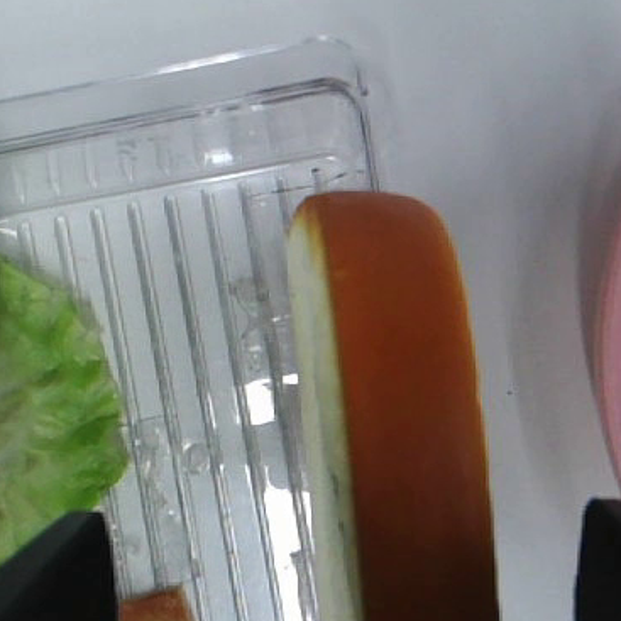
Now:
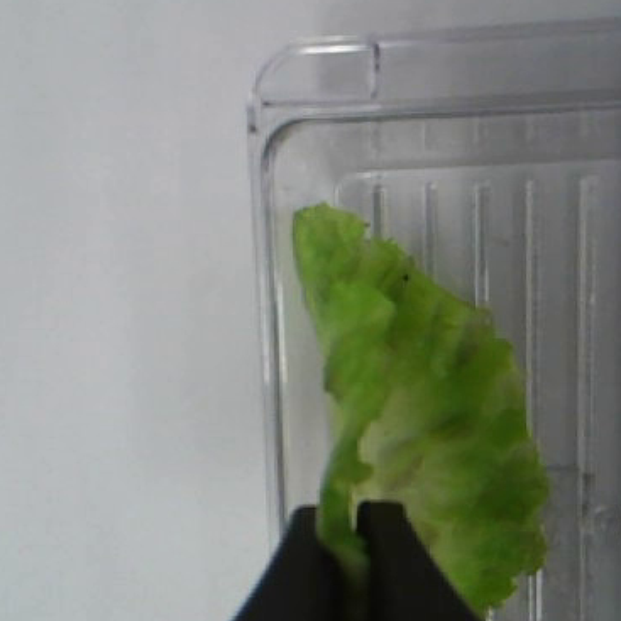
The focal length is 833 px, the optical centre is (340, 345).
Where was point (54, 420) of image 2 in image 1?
out of view
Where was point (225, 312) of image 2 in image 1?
out of view
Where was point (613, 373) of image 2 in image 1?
[180, 340]
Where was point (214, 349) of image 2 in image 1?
out of view
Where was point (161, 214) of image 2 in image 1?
out of view
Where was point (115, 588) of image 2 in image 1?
out of view
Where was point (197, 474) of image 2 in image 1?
out of view
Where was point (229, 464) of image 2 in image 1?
out of view
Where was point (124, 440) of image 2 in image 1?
out of view
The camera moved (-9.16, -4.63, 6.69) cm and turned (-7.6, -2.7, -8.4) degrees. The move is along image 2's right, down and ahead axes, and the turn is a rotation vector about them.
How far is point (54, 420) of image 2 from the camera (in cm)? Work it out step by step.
Same point in image 1: out of view, so can't triangulate
Depth by eye ≈ 19.6 cm
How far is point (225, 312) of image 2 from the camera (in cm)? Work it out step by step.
Same point in image 1: out of view, so can't triangulate
Depth by eye ≈ 18.8 cm
